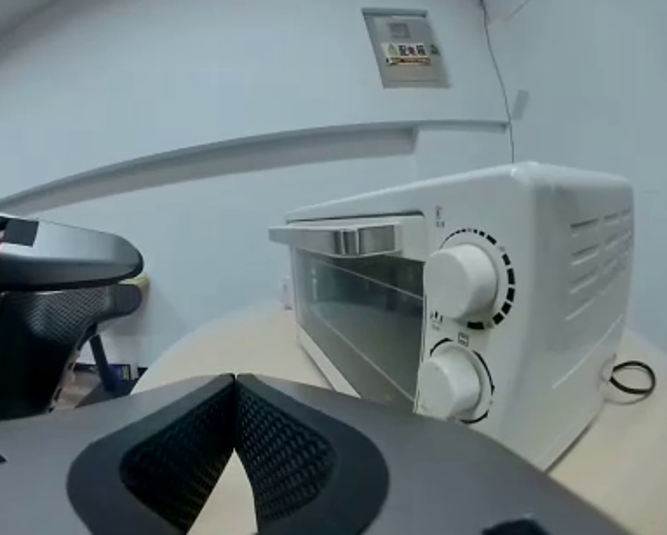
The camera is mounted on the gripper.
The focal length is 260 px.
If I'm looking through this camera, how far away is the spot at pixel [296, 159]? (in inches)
approximately 54.3 in

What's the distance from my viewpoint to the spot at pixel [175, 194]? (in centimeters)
approximately 126.1 cm

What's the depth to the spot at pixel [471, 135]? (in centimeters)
approximately 146.4 cm

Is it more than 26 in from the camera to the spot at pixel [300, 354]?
no

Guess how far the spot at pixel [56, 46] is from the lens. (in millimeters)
approximately 757 mm

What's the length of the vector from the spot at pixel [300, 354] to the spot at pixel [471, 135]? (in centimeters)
approximately 160.2 cm

